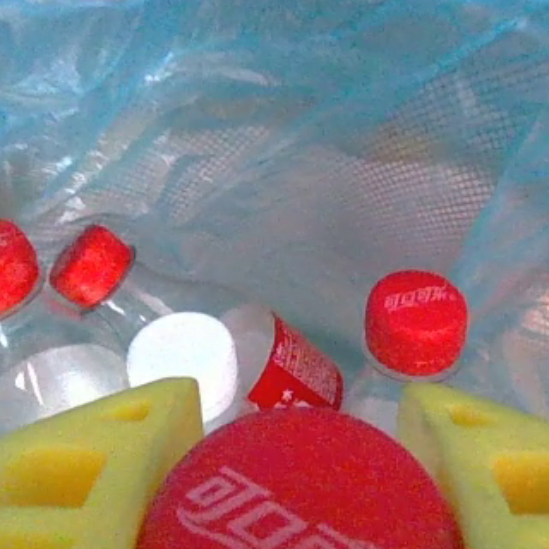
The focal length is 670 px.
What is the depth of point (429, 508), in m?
0.062
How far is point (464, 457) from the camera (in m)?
0.069
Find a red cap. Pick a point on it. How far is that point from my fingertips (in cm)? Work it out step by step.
Where the fingertips would meet: at (297, 421), depth ≈ 9.3 cm
Red cap: at (294, 494), depth ≈ 6.0 cm
Forward = object depth - fingertip depth = 6.0 - 9.3 = -3.3 cm
Right of the fingertips ≈ -0.1 cm
Down from the fingertips ≈ -0.5 cm
Straight-line distance = √(forward² + right² + down²) = √((-3.3)² + (-0.1)² + (-0.5)²) = 3.3 cm
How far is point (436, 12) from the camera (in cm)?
19.1
